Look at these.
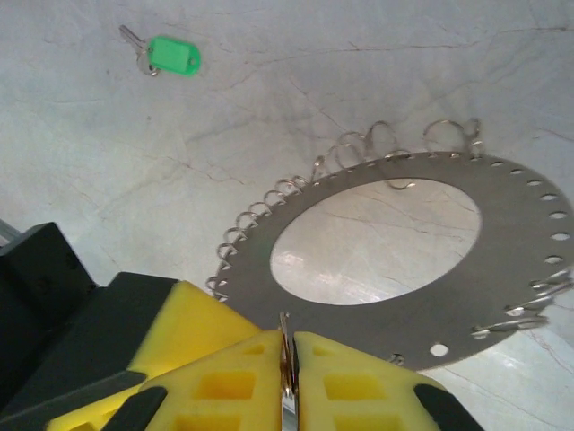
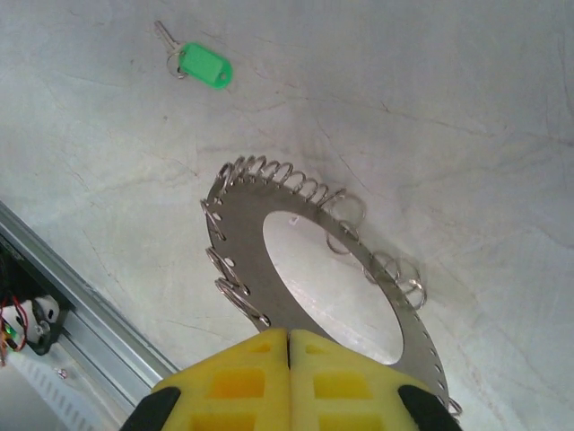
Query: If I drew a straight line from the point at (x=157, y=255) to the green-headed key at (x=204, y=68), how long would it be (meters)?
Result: About 0.154 metres, straight-line.
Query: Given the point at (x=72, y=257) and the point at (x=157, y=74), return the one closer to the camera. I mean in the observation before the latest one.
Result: The point at (x=72, y=257), it seems.
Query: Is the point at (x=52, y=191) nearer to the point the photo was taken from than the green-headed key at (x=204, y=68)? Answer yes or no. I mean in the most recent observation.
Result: No
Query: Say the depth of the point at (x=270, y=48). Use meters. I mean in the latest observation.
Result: About 0.244 metres from the camera.
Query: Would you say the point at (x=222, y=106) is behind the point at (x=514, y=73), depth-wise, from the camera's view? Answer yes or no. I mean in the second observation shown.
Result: Yes
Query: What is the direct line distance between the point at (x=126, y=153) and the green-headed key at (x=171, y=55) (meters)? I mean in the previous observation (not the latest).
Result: It's about 0.094 metres.
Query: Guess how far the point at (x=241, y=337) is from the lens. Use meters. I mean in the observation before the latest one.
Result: Depth: 0.105 metres.
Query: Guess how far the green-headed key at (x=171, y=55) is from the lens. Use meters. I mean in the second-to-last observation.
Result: It's about 0.258 metres away.
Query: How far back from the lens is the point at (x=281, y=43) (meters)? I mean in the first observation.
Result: The depth is 0.224 metres.
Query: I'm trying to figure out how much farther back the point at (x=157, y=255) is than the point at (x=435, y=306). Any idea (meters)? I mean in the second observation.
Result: Roughly 0.083 metres farther from the camera.
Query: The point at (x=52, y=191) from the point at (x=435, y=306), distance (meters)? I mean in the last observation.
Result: Around 0.353 metres.
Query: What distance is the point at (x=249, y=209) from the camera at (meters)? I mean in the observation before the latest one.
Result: Somewhere near 0.255 metres.
